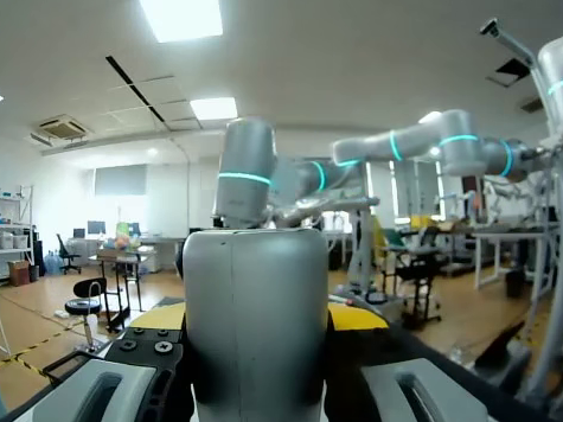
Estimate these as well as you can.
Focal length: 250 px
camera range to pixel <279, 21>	166.9cm
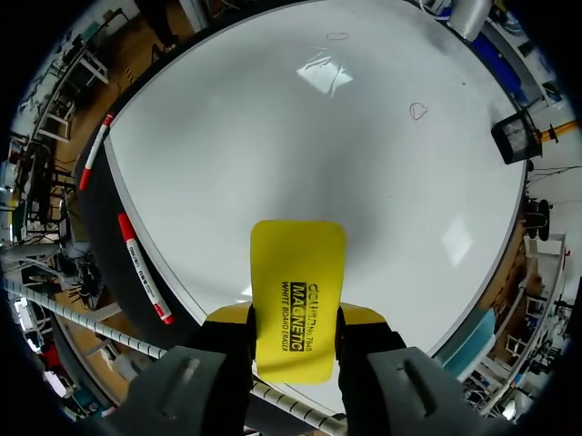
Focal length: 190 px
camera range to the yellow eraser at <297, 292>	8.8cm
